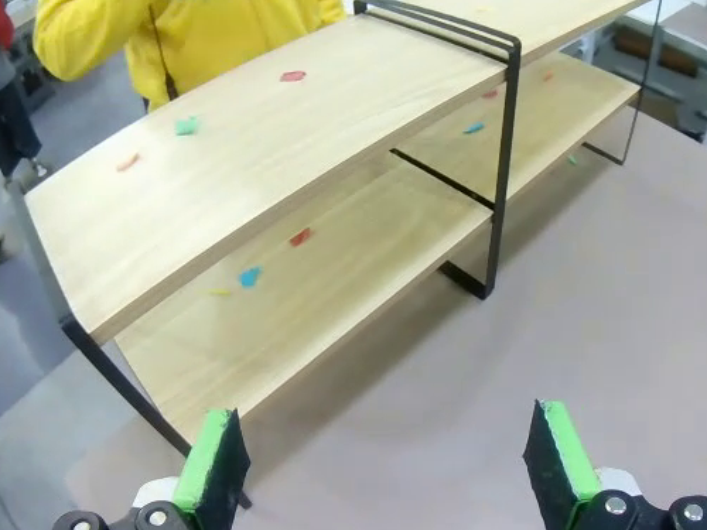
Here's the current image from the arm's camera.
- Is pixel (3,122) nearer the camera than pixel (427,62) is? (yes/no)
= no
- Depth of the shelves at (280,120) from the viewer in metres?
= 0.400
